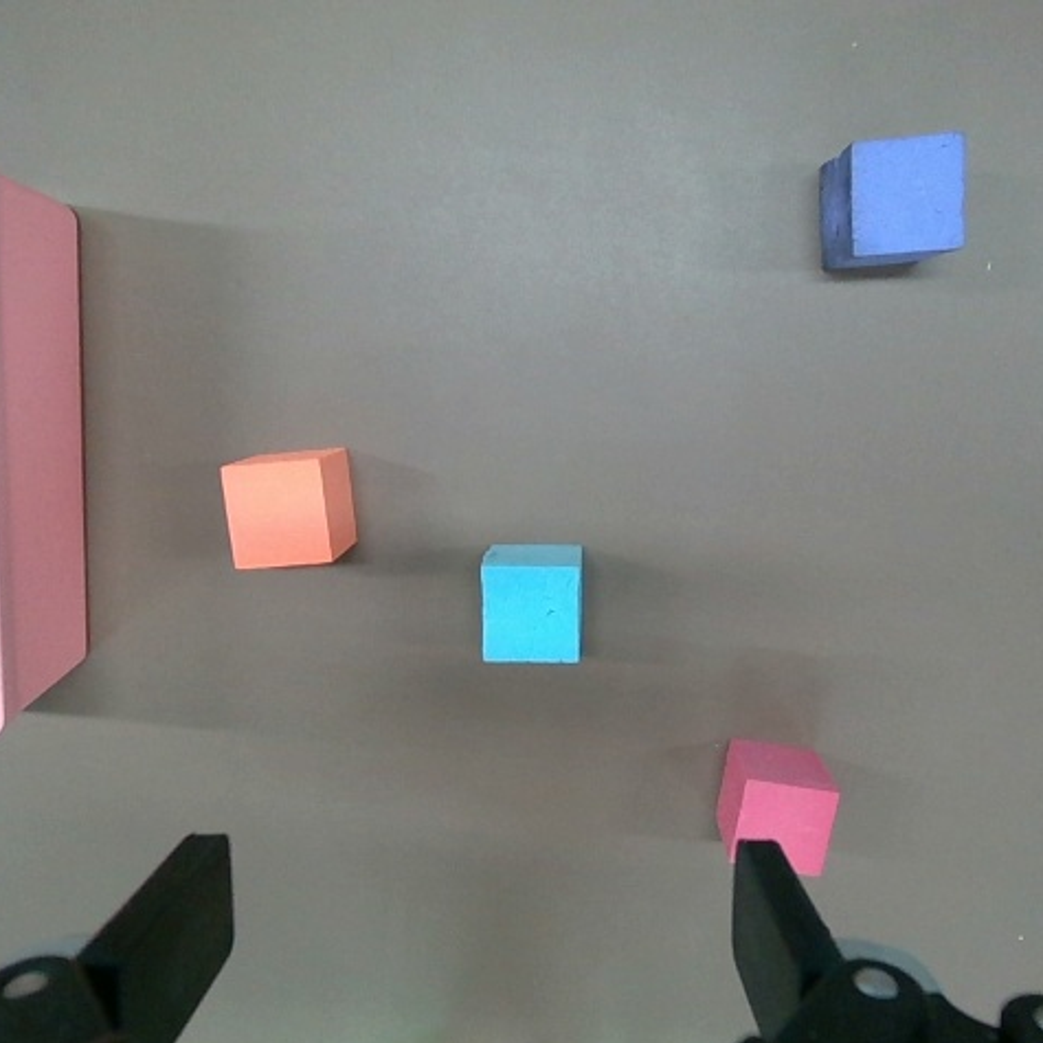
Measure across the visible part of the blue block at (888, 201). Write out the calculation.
Real size ≈ 7.4 cm
Edge pixels: (822, 207), (962, 195)
Size in pixels = √((962 - 822)² + (207 - 195)²) = 141 px
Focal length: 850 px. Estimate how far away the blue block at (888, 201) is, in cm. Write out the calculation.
Distance from the camera = focal length · real size / size in pixels = 850 · 7.4 / 141 = 44.6 cm
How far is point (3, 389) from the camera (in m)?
0.457
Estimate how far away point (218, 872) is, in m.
0.147
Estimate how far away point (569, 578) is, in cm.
49.8
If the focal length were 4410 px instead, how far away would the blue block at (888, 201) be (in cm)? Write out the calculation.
Distance from the camera = focal length · real size / size in pixels = 4410 · 7.4 / 141 = 231.4 cm
